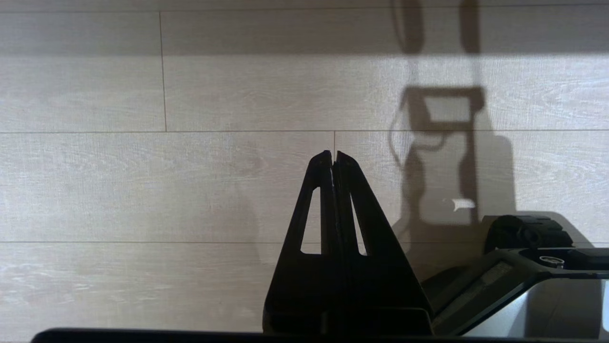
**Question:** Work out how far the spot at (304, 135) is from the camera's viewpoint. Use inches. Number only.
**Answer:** 20.7

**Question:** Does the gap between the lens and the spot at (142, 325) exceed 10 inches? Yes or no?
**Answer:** yes

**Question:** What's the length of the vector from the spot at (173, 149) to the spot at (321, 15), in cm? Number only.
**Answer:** 33.3

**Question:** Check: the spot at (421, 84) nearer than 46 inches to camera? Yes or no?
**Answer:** yes

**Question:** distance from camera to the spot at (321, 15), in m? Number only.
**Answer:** 0.499

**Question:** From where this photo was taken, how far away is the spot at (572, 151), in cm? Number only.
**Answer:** 51.9

